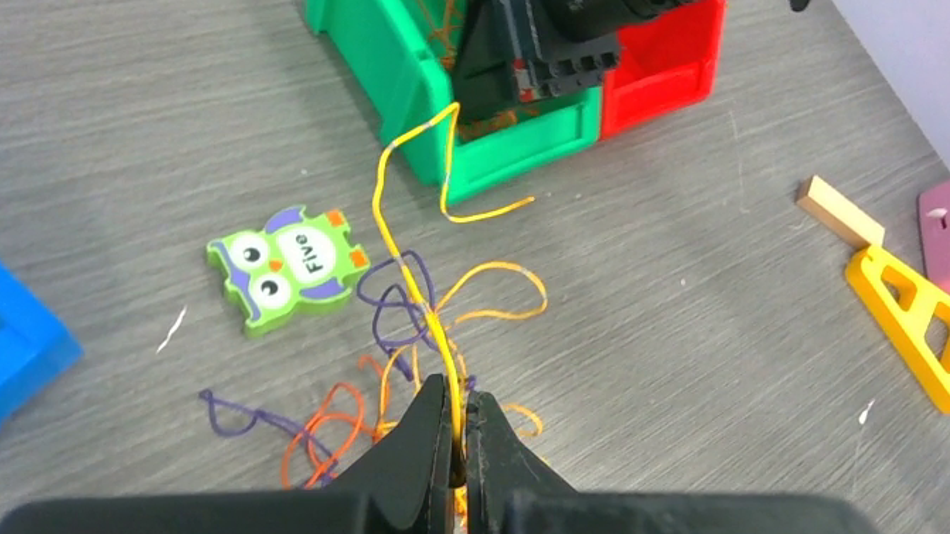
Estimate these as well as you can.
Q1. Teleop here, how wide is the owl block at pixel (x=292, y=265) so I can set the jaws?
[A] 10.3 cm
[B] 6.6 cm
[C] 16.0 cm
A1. [B]

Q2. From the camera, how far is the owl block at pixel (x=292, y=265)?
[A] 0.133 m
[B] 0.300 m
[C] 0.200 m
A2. [B]

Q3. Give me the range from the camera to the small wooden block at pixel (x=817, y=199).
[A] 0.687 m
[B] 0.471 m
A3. [B]

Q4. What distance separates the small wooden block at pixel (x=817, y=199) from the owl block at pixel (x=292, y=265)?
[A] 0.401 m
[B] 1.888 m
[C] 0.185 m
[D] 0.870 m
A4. [A]

